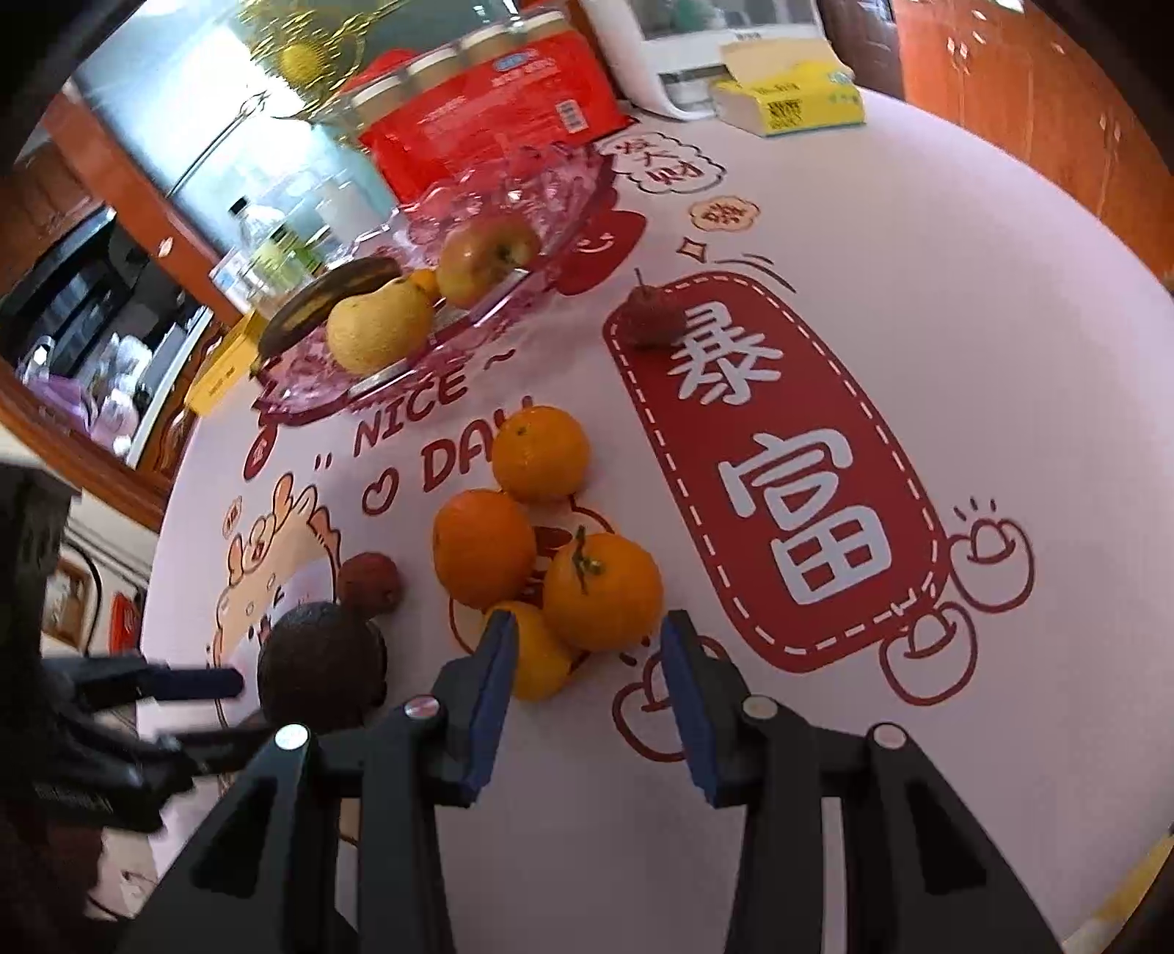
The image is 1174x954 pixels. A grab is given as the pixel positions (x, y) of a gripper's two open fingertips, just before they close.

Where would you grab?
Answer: [[610, 346], [709, 317]]

